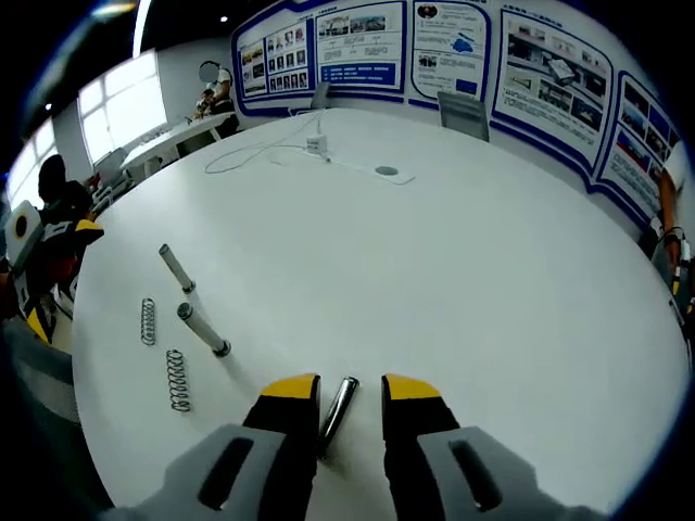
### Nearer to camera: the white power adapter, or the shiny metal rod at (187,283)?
the shiny metal rod

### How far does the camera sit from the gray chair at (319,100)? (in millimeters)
1964 mm

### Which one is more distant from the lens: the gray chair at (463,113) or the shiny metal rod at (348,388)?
the gray chair

